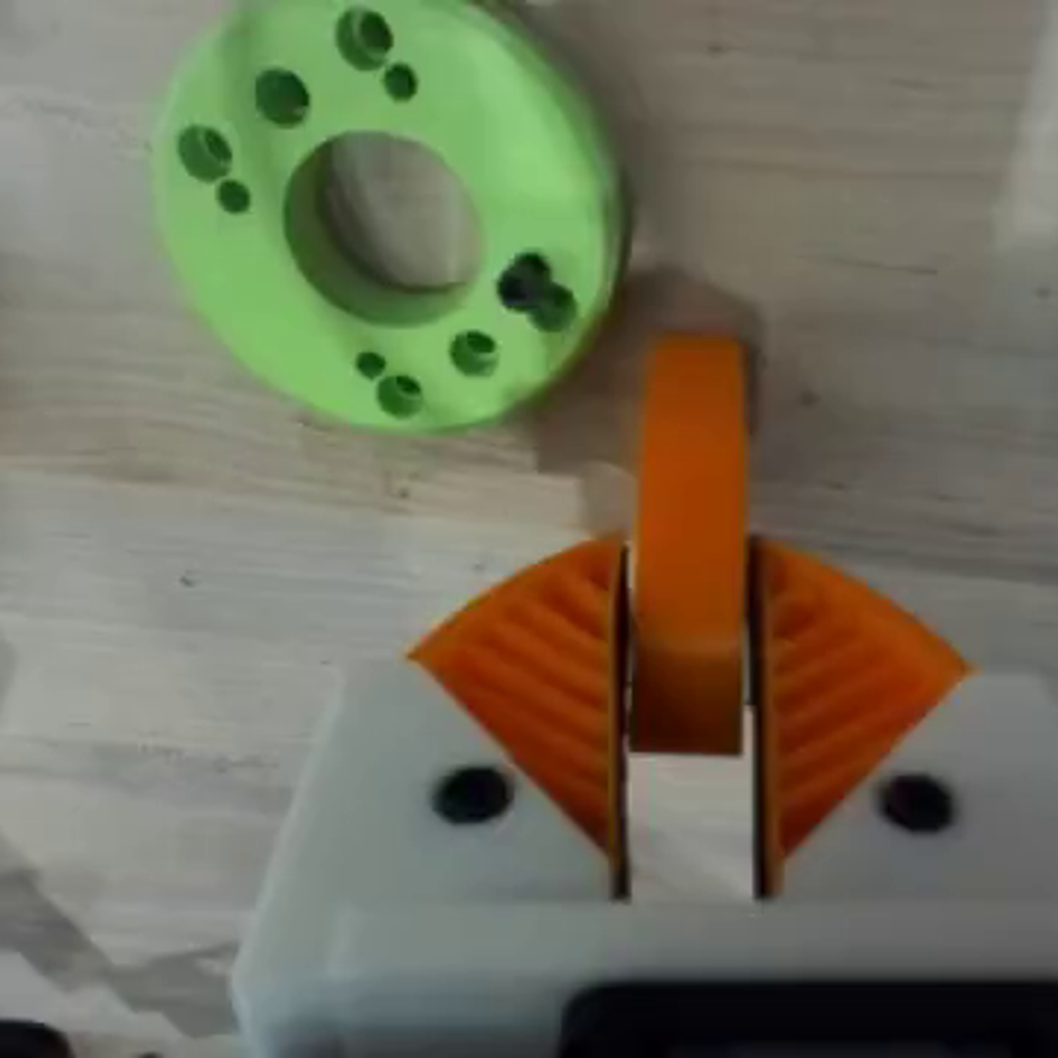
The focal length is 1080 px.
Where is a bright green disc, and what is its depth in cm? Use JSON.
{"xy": [312, 72], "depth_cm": 18.9}
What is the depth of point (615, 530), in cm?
26.3
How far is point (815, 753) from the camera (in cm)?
13.2
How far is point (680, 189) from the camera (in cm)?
21.8
